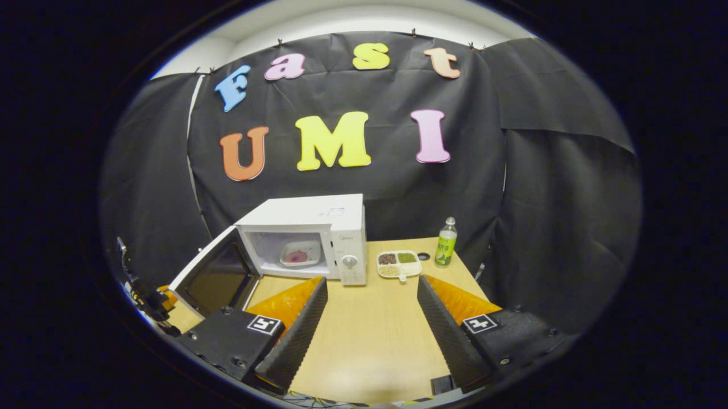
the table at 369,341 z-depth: 13.4 inches
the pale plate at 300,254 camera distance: 26.0 inches
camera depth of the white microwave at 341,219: 19.9 inches
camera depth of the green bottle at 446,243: 21.8 inches
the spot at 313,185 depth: 33.5 inches
